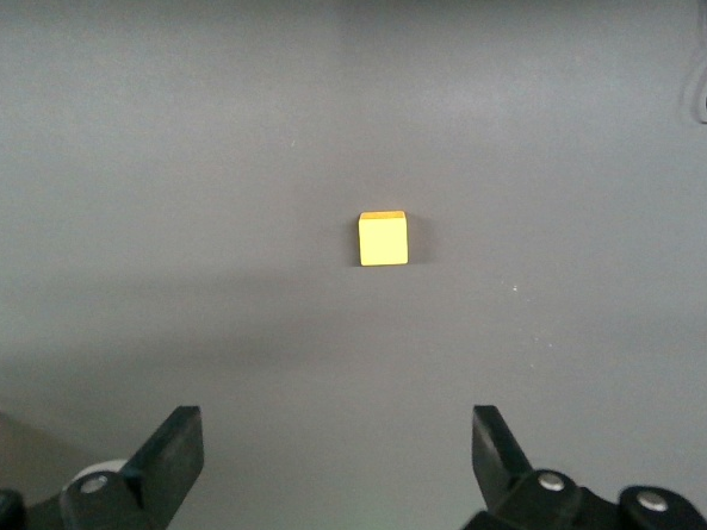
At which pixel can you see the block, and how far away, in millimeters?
(382, 237), 487 millimeters

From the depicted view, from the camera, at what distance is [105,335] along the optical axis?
595 mm

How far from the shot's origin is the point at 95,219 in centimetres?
55.6

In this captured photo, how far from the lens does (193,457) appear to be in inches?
5.82

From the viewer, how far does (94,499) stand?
0.10 meters

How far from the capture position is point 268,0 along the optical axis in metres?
0.48

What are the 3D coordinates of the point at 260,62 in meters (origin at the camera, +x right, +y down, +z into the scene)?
(-0.101, -0.221, 0.500)

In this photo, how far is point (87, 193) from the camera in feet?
1.80

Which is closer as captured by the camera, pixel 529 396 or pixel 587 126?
pixel 587 126

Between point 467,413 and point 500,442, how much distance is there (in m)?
0.50

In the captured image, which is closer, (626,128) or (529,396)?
(626,128)

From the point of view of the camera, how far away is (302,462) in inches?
24.64

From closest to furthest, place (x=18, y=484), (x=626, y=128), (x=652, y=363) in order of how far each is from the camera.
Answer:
(x=626, y=128) → (x=652, y=363) → (x=18, y=484)

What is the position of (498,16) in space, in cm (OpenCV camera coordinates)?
(15.2, -26.1, 47.5)

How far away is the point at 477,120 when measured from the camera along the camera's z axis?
1.647 feet

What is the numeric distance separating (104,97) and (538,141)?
48.9 centimetres

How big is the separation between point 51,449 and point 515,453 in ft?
2.40

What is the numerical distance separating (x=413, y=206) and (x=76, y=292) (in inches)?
17.05
